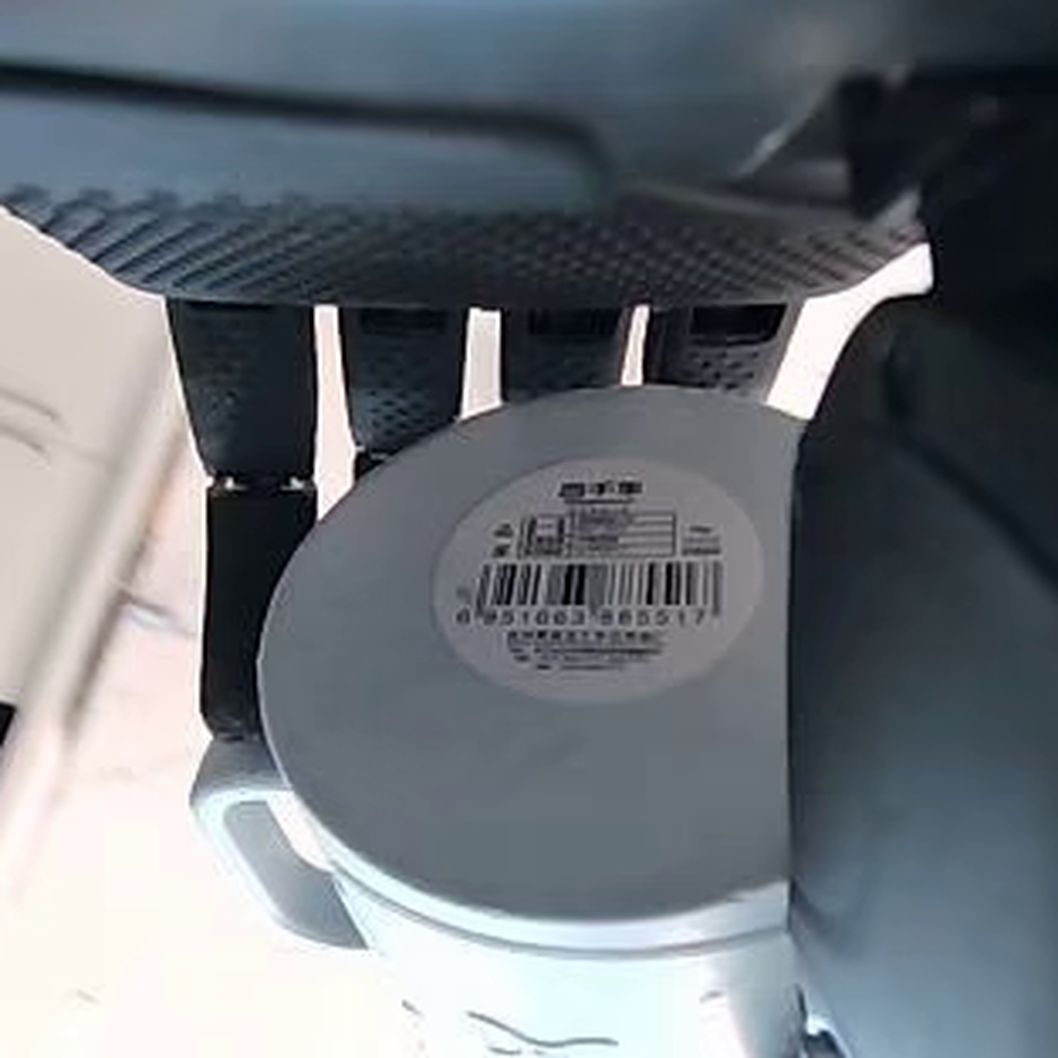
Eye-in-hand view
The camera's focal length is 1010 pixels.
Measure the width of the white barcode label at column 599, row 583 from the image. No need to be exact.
3 cm
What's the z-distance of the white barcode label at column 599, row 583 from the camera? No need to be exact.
9 cm
